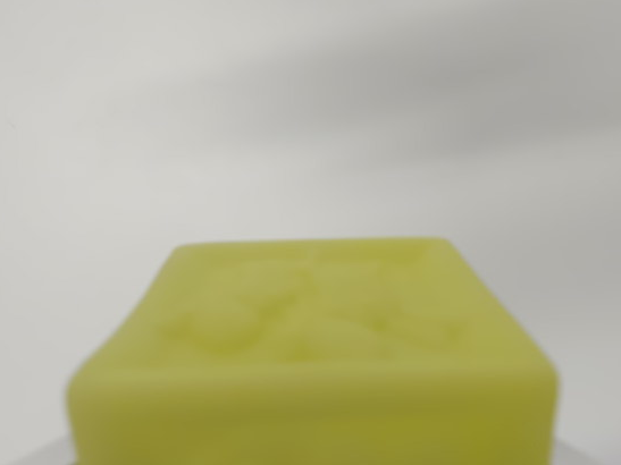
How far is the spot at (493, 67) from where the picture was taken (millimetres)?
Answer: About 338 millimetres.
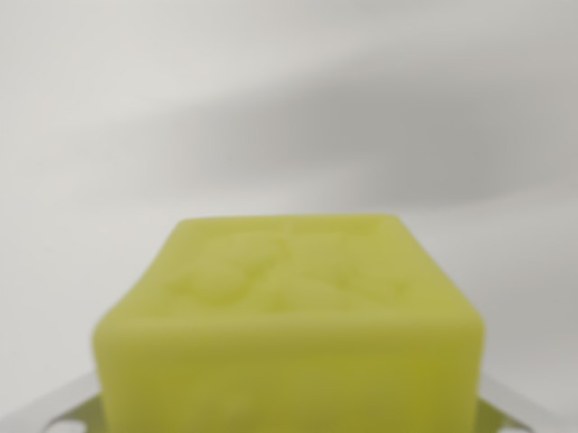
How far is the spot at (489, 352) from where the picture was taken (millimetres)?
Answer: About 255 millimetres.
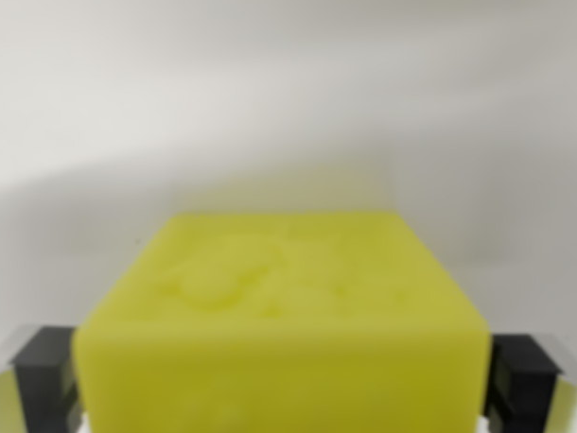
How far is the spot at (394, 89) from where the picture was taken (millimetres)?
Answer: About 103 millimetres.
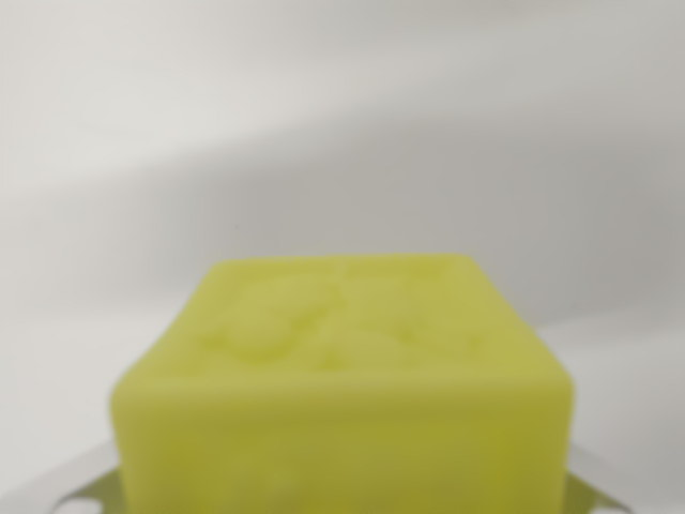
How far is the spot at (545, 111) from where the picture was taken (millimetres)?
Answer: About 154 millimetres.
